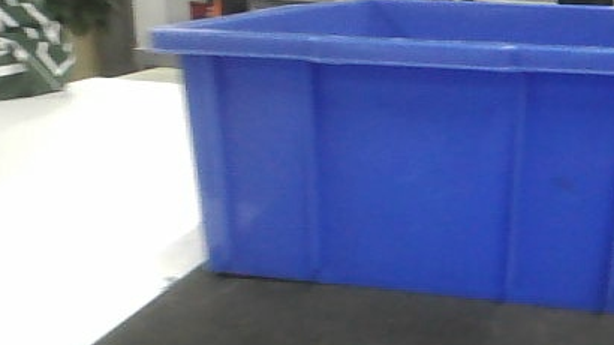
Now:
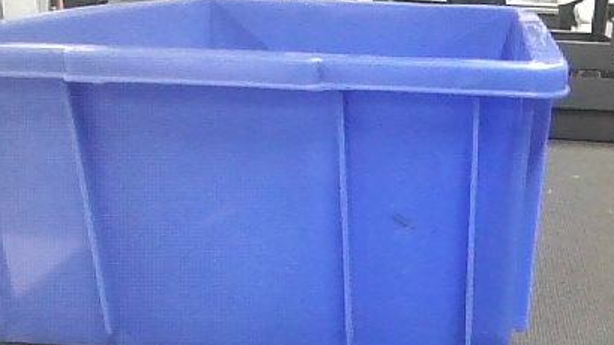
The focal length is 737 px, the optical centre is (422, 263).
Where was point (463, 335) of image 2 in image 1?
[607, 284]
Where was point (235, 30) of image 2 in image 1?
[388, 28]
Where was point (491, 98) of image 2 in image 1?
out of view
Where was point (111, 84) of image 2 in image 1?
[343, 66]
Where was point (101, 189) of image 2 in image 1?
[323, 150]
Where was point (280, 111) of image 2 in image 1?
[473, 90]
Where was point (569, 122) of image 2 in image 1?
out of view
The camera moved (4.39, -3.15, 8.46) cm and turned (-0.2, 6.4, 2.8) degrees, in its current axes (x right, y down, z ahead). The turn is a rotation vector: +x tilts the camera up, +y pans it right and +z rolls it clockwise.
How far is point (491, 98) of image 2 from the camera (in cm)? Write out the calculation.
Match in image 1: out of view, so can't triangulate
Depth by eye ≈ 34.6 cm
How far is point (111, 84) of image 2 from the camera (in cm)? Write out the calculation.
Match in image 1: (343, 66)
Lens distortion: small
Without the rotation = (343, 66) rotated by (0.2, -6.4, -2.8) degrees = (248, 66)
Shift in x = 248 - 111 = 137 px
Pixels from centre = 248 - 422 = -174 px
Depth = (focal length × move right - pixels from centre × move ahead) / shift = (737 × 4.39 - (-174) × 8.46) / 137 = (3235.43 - (-1472.04)) / 137 = 4707.47 / 137 = 34.4 cm
